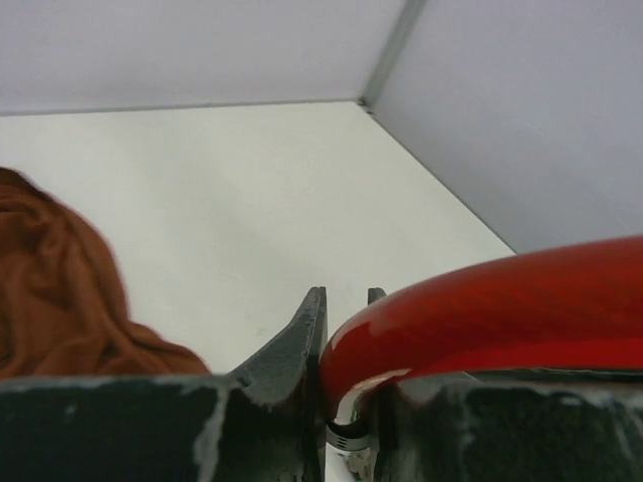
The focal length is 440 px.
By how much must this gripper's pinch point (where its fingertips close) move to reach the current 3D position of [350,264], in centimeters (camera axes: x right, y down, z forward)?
(3.0, 1.3, 43.6)

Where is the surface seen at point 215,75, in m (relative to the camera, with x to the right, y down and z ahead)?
(-0.172, -0.272, 0.728)

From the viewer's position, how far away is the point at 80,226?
44.8 cm

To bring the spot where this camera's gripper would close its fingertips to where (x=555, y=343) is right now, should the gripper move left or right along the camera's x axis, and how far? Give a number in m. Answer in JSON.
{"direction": "right", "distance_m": 0.017}

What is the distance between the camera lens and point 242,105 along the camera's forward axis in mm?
780

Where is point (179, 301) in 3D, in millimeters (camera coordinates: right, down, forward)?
(-144, 62, 456)

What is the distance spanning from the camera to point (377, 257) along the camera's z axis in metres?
0.615

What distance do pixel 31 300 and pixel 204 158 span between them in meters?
0.300

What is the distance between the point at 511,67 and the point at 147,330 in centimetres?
73.1

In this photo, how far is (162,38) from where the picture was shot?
0.629m

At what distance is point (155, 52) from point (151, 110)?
0.084 meters

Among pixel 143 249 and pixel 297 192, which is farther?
pixel 297 192

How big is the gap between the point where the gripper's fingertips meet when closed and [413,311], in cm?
8.7

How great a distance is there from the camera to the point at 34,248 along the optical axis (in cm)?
42.3

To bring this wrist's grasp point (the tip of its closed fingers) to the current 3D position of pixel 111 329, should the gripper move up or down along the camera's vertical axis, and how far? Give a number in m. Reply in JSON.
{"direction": "down", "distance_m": 0.057}

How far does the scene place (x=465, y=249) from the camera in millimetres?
710

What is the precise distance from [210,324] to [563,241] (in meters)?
0.650

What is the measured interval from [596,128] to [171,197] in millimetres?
668

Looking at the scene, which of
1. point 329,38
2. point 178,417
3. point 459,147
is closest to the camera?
point 178,417

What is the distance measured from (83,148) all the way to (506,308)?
61.2 centimetres

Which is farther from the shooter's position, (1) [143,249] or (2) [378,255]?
(2) [378,255]

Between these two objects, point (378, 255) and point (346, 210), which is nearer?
point (378, 255)

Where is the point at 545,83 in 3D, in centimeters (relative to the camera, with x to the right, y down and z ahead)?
(39.0, -27.4, 72.4)

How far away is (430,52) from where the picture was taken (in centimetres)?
86.7

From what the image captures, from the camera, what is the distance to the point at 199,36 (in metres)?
0.659

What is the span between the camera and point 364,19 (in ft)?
2.714

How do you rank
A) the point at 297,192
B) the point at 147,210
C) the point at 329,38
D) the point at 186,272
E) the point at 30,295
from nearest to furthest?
the point at 30,295 < the point at 186,272 < the point at 147,210 < the point at 297,192 < the point at 329,38
